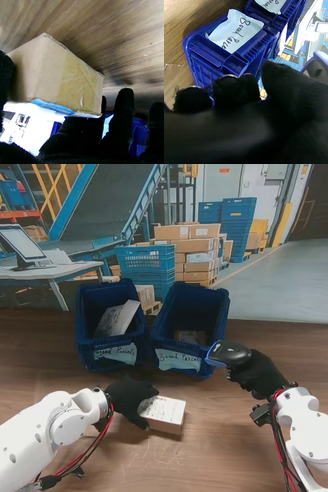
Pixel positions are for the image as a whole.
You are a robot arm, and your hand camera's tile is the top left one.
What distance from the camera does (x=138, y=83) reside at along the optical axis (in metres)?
0.13

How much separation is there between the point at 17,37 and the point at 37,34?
22mm

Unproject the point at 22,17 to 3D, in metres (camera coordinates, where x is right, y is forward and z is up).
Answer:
(-0.041, 0.087, 0.045)

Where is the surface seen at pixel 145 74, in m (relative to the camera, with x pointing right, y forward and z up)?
(0.059, 0.114, 0.007)

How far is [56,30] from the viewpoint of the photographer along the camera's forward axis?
3.56 inches

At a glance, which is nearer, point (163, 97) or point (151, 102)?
point (163, 97)

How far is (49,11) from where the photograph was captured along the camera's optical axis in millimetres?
78

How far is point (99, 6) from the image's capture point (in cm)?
6.8

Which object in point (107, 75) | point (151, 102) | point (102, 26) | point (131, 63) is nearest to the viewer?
point (102, 26)

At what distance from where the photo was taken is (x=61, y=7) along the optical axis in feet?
0.24

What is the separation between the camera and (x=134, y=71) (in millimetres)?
113

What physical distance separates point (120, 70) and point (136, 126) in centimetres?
14.1

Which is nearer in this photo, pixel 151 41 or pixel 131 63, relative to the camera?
pixel 151 41

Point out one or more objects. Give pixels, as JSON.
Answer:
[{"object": "box", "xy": [54, 79]}]

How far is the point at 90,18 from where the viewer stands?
7.5 cm

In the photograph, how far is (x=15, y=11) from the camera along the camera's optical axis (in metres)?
0.08

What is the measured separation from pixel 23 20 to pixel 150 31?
0.278ft

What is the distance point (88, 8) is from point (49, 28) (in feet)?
0.11
